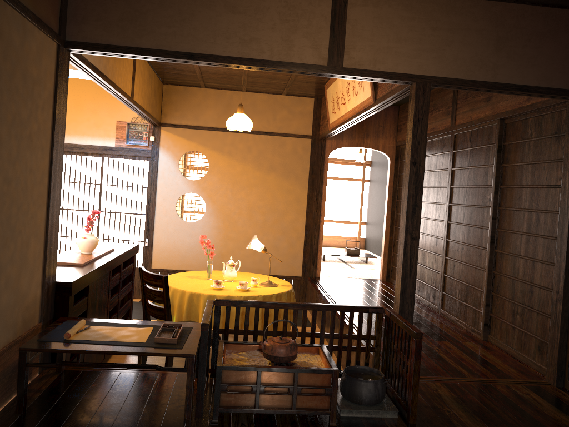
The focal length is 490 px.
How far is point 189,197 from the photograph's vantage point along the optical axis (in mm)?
17688

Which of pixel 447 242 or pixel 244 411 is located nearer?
pixel 244 411

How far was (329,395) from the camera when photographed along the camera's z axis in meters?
2.59

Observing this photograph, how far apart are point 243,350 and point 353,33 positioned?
2120 millimetres

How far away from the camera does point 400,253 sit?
3328 millimetres

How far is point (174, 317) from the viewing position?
4.55 metres

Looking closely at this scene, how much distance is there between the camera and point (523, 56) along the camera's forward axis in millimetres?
3345

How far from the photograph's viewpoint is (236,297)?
4401 millimetres

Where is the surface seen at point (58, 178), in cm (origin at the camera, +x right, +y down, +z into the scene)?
(-142, -13, 310)

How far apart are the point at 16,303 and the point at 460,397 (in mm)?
2673

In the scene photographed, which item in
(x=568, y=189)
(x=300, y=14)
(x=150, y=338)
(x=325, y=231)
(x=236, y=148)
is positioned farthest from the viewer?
(x=325, y=231)

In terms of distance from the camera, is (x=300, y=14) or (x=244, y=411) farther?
(x=300, y=14)

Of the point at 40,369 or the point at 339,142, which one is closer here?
the point at 40,369

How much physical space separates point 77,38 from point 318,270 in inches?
194

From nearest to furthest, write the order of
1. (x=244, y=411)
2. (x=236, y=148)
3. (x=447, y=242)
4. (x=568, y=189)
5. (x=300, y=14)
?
(x=244, y=411) → (x=300, y=14) → (x=568, y=189) → (x=447, y=242) → (x=236, y=148)

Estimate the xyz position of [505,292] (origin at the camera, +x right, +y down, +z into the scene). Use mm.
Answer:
(1903, 800, 4244)

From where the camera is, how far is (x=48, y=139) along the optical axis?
9.59ft

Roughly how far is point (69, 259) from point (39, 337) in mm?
1367

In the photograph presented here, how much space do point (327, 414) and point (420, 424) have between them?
0.53 meters

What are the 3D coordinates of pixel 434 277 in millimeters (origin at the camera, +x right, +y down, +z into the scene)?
(1715, 895, 5621)

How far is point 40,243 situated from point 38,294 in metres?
0.31

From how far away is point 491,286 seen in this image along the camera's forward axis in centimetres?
444

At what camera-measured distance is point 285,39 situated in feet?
10.4
